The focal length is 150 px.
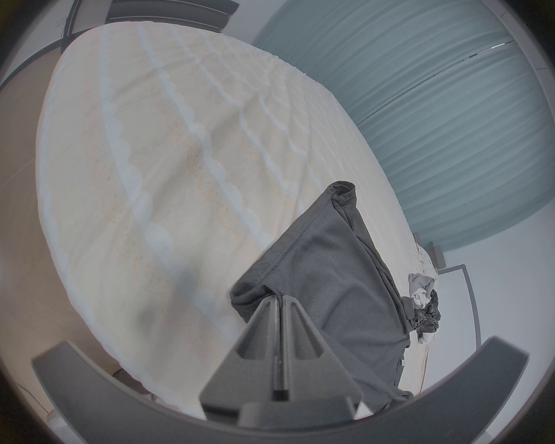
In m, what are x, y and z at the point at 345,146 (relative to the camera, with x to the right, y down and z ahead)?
(0.230, -0.253, 0.460)

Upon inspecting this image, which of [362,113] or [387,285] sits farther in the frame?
[362,113]

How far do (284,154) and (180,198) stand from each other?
0.153 meters

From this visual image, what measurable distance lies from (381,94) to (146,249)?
175.7 cm

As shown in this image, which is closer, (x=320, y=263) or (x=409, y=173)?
(x=320, y=263)

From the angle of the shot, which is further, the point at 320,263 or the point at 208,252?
the point at 320,263

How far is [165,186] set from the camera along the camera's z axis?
10.0 cm

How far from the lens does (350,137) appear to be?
0.589 meters

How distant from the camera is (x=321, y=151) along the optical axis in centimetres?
30.1

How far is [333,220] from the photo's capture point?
21.4 centimetres

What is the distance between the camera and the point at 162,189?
98mm

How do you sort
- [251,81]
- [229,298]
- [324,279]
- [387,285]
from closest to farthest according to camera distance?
[229,298], [324,279], [251,81], [387,285]

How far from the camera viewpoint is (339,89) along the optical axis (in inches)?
44.21

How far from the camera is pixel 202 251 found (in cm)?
10.8

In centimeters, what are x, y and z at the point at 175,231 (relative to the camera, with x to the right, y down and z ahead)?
(-7.3, 0.7, 9.9)

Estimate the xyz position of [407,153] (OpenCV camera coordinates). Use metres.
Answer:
(1.202, -0.629, 1.083)

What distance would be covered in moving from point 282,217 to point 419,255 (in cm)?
156.5

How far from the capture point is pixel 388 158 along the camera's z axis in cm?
121.2

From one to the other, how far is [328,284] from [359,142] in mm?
826

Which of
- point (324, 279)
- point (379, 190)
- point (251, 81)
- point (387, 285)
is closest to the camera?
point (324, 279)

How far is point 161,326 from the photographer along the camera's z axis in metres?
0.073

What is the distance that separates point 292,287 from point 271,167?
0.139m
